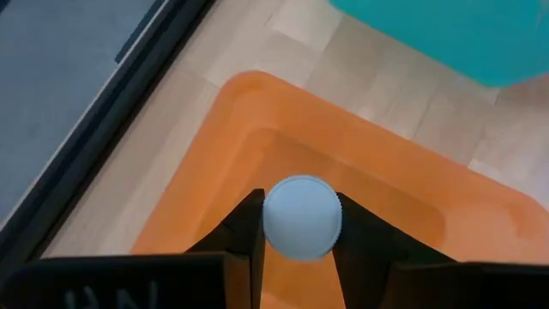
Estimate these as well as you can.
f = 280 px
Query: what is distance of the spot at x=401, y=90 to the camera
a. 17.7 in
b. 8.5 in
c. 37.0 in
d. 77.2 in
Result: b
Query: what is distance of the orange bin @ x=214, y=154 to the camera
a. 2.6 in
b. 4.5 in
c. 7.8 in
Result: c
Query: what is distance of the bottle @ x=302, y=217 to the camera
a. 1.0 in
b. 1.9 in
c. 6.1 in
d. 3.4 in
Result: d
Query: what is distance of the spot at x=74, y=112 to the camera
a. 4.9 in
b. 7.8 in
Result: b
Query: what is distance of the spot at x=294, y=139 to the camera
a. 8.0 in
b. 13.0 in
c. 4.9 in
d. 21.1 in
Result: a
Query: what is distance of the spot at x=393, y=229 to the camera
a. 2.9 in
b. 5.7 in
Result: a
